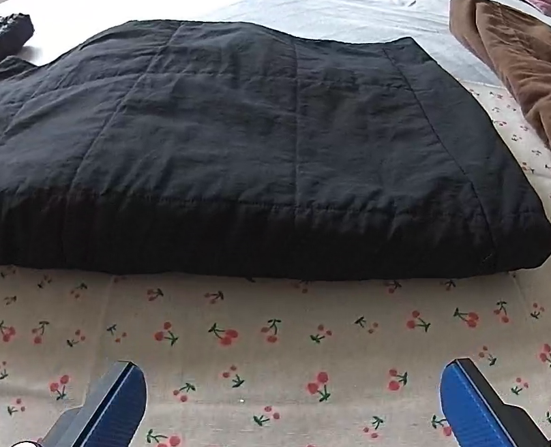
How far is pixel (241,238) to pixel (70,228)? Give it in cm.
10.8 cm.
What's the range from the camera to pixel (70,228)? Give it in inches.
9.4 in.
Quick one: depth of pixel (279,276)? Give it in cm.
25.1 cm.
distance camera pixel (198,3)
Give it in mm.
694 mm.
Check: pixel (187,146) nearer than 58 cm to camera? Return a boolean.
True
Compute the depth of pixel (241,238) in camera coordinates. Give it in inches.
9.5 in.
